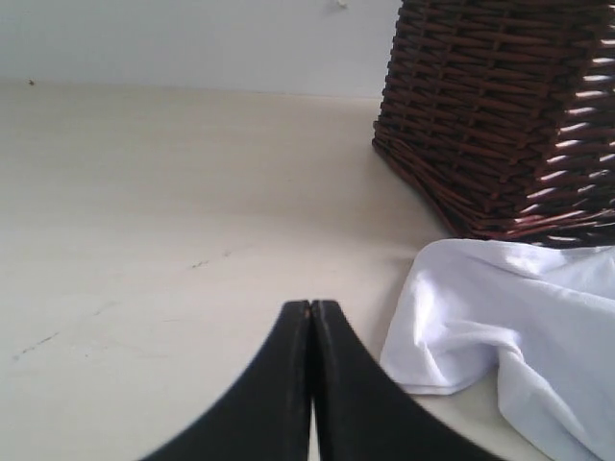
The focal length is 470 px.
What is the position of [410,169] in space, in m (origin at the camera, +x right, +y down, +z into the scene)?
(0.106, -0.040, 0.477)

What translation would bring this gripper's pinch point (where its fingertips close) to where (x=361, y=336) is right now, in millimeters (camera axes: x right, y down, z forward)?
(37, 57, 209)

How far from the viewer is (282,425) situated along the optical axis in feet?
0.216

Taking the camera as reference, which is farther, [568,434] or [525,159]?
[525,159]

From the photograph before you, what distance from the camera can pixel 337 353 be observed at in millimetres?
88

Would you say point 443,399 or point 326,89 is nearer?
point 443,399

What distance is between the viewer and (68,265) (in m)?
0.358

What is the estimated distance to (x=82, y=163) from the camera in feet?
1.544

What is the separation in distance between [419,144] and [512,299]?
6.67 inches

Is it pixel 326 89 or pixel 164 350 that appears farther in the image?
pixel 326 89

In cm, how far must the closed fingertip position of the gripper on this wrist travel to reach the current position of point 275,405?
4.8

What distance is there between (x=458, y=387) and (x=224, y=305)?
0.166 m

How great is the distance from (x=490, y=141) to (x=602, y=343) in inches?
6.69

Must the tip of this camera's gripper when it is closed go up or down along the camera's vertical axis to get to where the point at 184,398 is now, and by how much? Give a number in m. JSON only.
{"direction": "down", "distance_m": 0.080}

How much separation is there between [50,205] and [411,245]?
1.036 ft

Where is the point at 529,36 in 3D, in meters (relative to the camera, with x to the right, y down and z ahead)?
(0.163, -0.125, 0.346)

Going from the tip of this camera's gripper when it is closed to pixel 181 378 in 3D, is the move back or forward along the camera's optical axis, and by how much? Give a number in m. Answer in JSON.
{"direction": "forward", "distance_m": 0.171}

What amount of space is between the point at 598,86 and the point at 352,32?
354mm

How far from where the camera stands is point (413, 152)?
0.472 metres

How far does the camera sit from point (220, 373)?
0.972 ft

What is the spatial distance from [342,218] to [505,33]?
199mm

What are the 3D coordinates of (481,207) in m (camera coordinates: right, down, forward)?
(0.152, -0.001, 0.409)

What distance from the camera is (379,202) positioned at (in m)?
0.465

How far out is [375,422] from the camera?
67mm

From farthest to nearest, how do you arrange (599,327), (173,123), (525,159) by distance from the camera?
1. (173,123)
2. (525,159)
3. (599,327)

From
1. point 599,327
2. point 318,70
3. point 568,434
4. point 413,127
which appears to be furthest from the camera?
point 318,70

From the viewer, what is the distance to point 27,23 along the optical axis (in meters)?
0.571
